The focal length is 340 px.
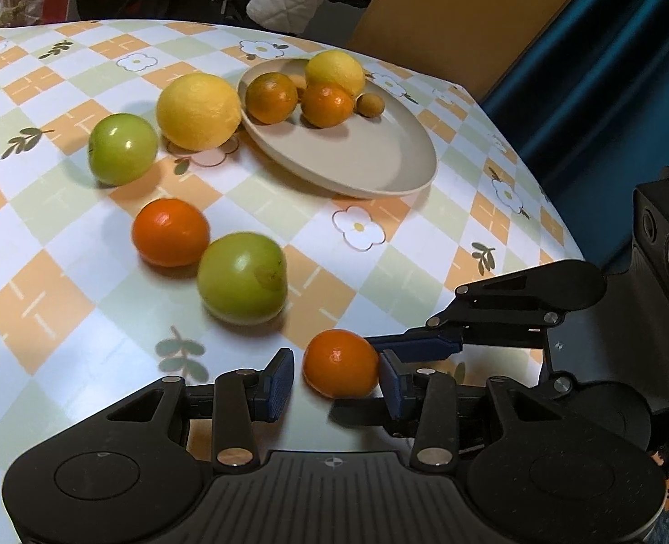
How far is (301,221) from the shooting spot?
9.08 inches

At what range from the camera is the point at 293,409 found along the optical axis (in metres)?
0.166

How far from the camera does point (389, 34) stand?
0.552 metres

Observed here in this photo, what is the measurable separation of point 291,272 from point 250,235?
0.056 m

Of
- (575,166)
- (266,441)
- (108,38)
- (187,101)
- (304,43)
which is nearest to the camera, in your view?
(266,441)

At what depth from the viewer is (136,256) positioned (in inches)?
6.67

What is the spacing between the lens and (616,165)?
1.256 feet

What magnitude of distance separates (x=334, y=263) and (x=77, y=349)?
0.541 ft

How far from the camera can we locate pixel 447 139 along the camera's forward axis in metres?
0.396

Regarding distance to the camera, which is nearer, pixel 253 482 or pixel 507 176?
pixel 253 482

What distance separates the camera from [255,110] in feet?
0.786

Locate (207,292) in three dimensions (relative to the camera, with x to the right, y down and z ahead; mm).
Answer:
(-58, 9, 148)

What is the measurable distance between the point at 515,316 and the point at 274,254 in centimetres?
12.1

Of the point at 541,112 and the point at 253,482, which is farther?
the point at 541,112

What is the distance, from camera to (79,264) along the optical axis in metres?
0.151

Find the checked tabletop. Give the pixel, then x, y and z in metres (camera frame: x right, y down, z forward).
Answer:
(47, 252), at (-0.165, -0.012, 0.144)

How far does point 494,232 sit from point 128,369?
344mm

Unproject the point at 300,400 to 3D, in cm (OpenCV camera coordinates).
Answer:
(-1.8, 6.7, 16.9)
